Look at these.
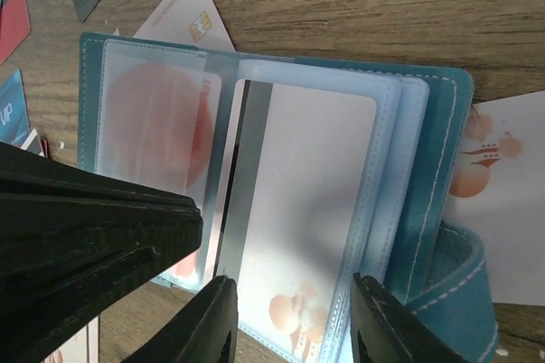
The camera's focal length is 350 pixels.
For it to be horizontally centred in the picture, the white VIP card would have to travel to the left.
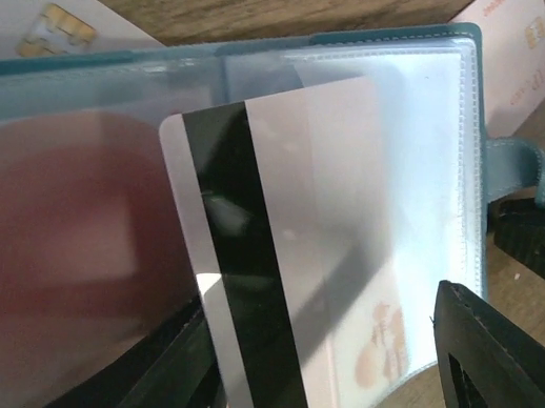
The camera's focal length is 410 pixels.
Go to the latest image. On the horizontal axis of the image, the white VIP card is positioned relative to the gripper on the right.
